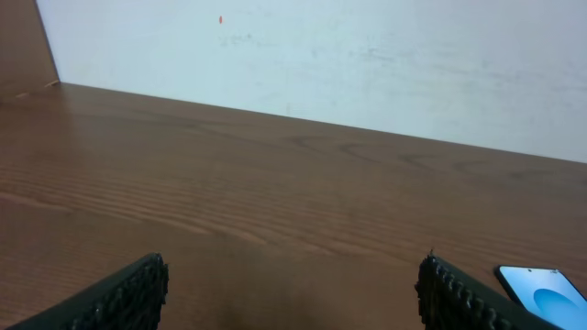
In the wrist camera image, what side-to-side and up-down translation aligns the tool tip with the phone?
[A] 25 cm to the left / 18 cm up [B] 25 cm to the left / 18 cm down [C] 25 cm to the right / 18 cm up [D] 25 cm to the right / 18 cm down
D
